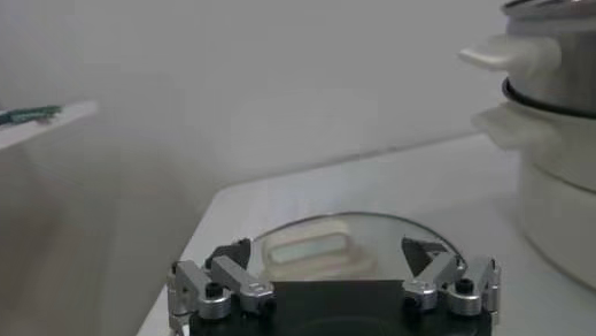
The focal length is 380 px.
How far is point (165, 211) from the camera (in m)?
0.70
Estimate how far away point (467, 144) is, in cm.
62.0
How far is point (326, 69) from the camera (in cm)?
62.4
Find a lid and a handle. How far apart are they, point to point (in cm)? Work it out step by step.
Lid: pixel (341, 246), depth ~ 34.5 cm
Handle: pixel (527, 56), depth ~ 25.5 cm
Gap in the image plane ~ 19.1 cm
Depth gap = 34.5 - 25.5 = 9.0 cm
Straight-line distance = sqrt(gap in the image plane**2 + depth gap**2) = sqrt(19.1**2 + 9.0**2) = 21.1 cm
